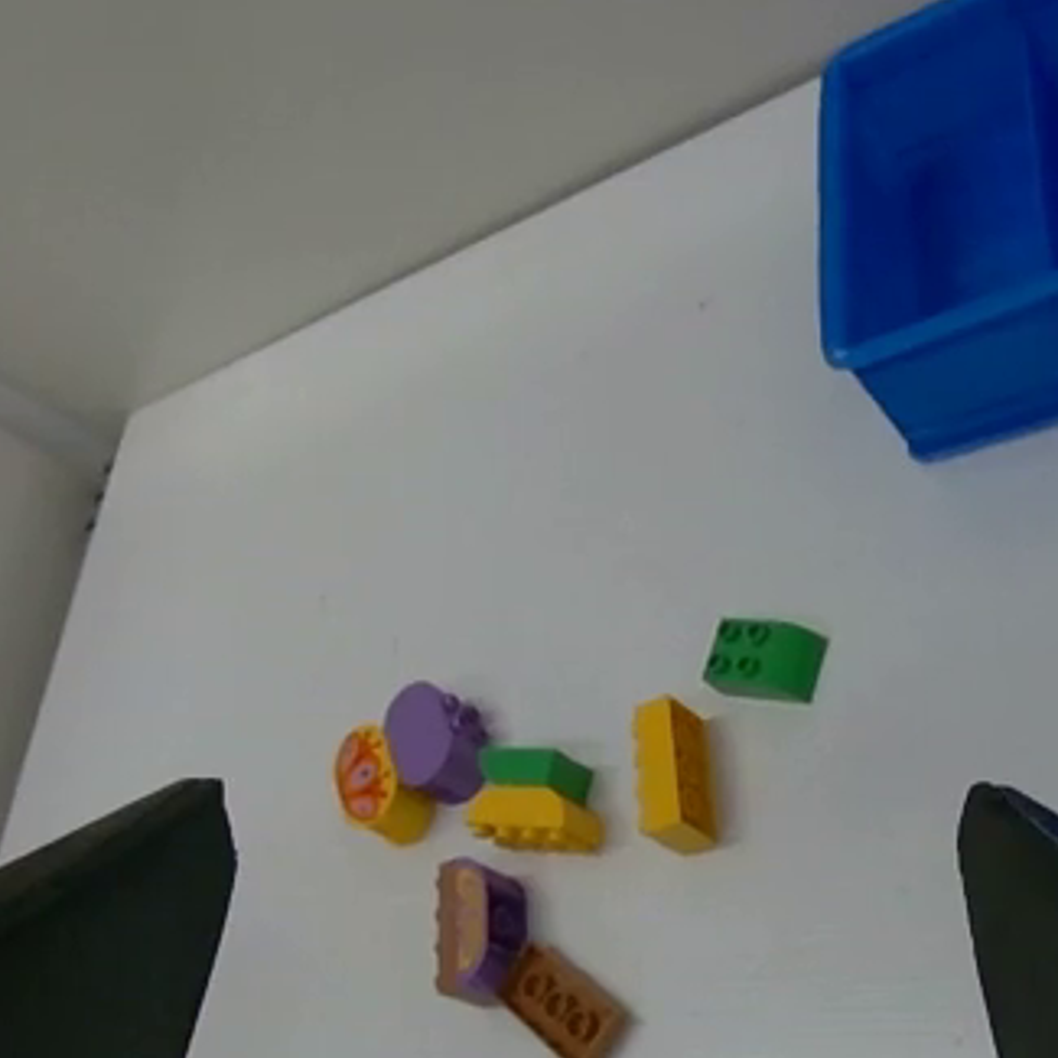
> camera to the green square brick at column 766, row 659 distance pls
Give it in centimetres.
Approximately 56.6 centimetres.
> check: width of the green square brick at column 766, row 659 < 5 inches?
yes
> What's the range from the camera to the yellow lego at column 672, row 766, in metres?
That's 0.555 metres.
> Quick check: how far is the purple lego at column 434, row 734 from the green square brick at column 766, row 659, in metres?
My estimate is 0.183 metres.
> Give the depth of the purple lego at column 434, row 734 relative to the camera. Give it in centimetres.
The depth is 64.7 centimetres.
